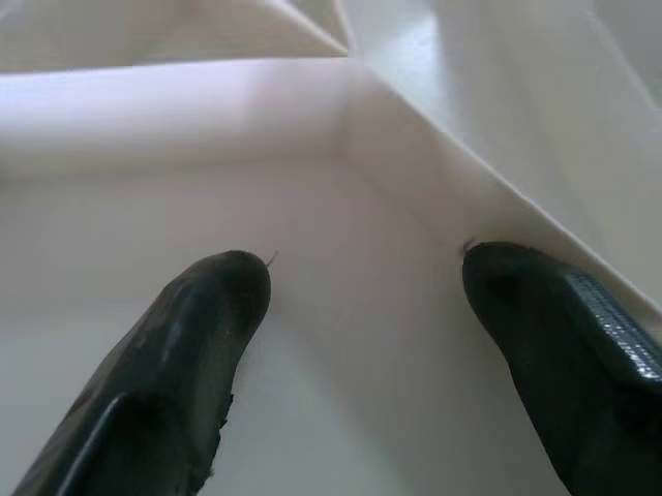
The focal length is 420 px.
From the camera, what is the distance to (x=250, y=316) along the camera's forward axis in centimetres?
8.9

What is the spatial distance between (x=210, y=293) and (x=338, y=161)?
59 mm

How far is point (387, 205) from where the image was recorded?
11.5cm

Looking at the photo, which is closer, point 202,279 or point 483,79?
point 202,279

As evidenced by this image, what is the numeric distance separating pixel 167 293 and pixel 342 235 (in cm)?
4.8

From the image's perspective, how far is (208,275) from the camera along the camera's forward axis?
8.0cm

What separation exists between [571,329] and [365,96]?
2.92 inches

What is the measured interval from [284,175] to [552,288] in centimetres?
7.1

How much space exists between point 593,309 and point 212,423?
0.06 m

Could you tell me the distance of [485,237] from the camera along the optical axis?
100 mm

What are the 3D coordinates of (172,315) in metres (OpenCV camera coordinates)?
(-0.025, 0.011, 0.066)

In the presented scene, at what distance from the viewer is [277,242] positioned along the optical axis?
0.11m

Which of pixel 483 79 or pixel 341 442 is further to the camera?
pixel 483 79

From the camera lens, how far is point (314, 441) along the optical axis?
8.6 cm

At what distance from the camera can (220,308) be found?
75mm

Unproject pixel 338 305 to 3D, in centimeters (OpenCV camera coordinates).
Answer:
(0.1, 1.4, 10.1)

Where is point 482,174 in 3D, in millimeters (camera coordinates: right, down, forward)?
(34, -17, 98)

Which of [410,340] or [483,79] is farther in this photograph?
[483,79]

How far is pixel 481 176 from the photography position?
0.10m

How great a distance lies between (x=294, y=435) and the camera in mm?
87
